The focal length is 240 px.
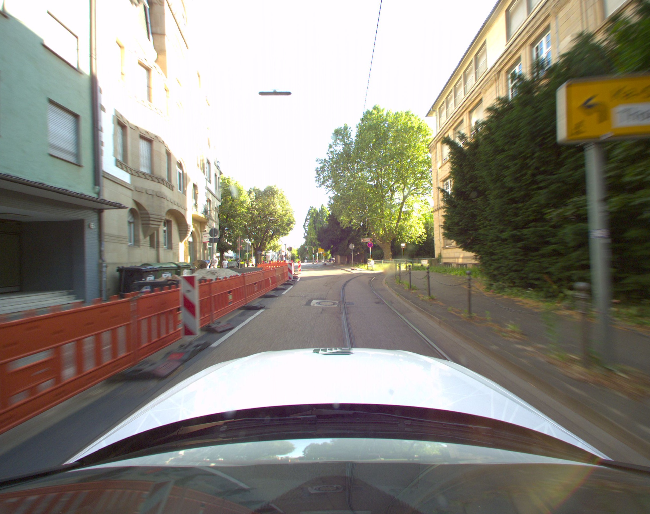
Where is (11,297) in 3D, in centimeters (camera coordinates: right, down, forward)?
(-991, 127, 759)

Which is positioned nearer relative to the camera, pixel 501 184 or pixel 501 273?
pixel 501 184

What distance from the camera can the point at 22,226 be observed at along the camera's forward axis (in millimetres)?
8936

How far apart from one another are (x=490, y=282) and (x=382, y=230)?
30798mm

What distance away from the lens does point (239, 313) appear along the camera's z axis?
7204 mm

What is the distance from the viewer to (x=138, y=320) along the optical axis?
3431 mm

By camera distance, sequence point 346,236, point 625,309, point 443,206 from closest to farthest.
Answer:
1. point 625,309
2. point 443,206
3. point 346,236

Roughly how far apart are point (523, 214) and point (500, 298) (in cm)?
250

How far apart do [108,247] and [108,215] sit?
1316 millimetres

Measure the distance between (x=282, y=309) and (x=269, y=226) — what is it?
3762cm

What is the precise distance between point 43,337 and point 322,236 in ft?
169

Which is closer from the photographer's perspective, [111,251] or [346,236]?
[111,251]

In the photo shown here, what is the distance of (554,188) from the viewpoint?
5.16 m

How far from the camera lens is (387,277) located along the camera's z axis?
1666cm

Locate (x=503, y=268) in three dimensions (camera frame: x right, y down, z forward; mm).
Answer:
(5396, 413, 7563)

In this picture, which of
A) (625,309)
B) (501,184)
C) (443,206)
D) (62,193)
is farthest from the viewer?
(443,206)

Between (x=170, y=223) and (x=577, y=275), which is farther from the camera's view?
(x=170, y=223)

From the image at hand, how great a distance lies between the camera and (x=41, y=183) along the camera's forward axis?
768 centimetres

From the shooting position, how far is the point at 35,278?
8.99 meters

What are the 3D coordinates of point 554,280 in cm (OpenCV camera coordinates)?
(575, 64, 622)

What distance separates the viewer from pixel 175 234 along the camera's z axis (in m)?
16.3

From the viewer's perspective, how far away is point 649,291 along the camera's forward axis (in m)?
4.39

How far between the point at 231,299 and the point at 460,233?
877 centimetres
